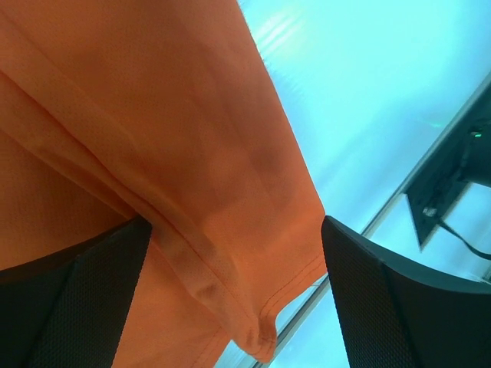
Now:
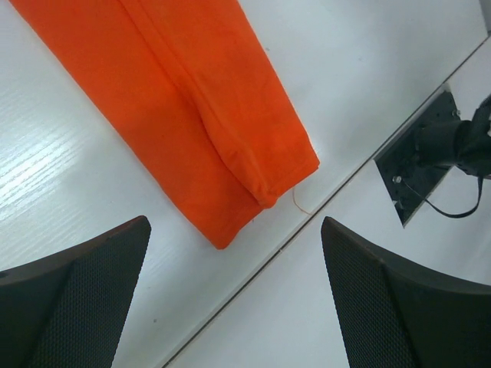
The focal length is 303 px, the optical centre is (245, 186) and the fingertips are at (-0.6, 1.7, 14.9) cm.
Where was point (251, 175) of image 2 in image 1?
[237, 321]
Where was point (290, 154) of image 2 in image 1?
[294, 251]
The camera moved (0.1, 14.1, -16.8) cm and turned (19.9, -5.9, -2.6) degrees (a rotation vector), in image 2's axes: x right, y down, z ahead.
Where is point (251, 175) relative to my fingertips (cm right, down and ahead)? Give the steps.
Same point in image 1: (237, 321)
Lens distortion: small
Without the rotation = (237, 321) rotated by (-19.9, 5.9, 2.6) degrees = (260, 478)
Disparity in y = 478 - 175 = 303 px
Pixels from centre = 478 - 186 = 292 px
Depth = (focal length * move down - pixels from centre * move ahead) / disparity = (303 * 14.1 - 292 * (-16.8)) / 303 = (4272.3 - (-4905.6)) / 303 = 9177.9 / 303 = 30.3 cm
Right of the camera = (x - centre x) * depth / focal length = (251 - 245) * 30.3 / 303 = 0.6 cm
Down from the camera = (y - centre y) * depth / focal length = (175 - 186) * 30.3 / 303 = -1.1 cm
Offset = (right, down, depth) - fingertips = (0.6, -1.1, 30.3) - (-0.6, 1.7, 14.9) = (1.2, -2.8, 15.4) cm
Would the fingertips close on that exact spot? no
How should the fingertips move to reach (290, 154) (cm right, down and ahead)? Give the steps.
Same point in image 1: (294, 251)
Lens distortion: small
Without the rotation = (294, 251) rotated by (-19.9, 5.9, 2.6) degrees = (331, 382)
Disparity in y = 382 - 154 = 228 px
Pixels from centre = 382 - 186 = 196 px
Depth = (focal length * move down - pixels from centre * move ahead) / disparity = (303 * 14.1 - 196 * (-16.8)) / 228 = (4272.3 - (-3292.8)) / 228 = 7565.1 / 228 = 33.2 cm
Right of the camera = (x - centre x) * depth / focal length = (290 - 245) * 33.2 / 303 = 4.9 cm
Down from the camera = (y - centre y) * depth / focal length = (154 - 186) * 33.2 / 303 = -3.5 cm
Offset = (right, down, depth) - fingertips = (4.9, -3.5, 33.2) - (-0.6, 1.7, 14.9) = (5.5, -5.2, 18.3) cm
Would the fingertips close on that exact spot? no
